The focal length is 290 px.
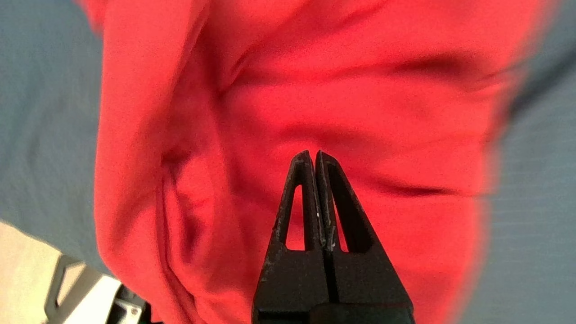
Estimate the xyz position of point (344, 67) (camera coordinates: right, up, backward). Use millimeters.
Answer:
(25, 43, -131)

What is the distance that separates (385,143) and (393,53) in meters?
0.041

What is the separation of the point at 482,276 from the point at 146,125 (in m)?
0.208

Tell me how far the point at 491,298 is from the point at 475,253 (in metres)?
0.041

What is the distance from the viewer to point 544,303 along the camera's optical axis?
177 mm

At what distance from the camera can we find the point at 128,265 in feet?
0.496

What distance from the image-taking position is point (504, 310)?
0.181 m

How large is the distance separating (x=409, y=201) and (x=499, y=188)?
57 millimetres

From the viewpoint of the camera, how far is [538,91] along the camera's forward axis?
153 millimetres

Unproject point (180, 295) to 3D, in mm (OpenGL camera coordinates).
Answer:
(-62, -76, -164)

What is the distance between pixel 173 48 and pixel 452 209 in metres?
0.158

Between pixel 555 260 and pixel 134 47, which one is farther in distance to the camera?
pixel 555 260

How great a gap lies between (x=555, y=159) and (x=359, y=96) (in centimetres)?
12.9

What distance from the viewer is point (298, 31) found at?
0.126 m

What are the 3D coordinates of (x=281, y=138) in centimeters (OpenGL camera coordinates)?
(-0.4, 1.2, -14.6)

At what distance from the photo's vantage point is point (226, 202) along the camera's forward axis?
0.157 m

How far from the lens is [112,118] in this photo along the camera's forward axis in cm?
12.9

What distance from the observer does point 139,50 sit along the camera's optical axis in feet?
0.398

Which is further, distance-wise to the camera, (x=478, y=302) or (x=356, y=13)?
(x=478, y=302)

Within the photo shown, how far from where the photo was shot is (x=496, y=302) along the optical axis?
0.180m
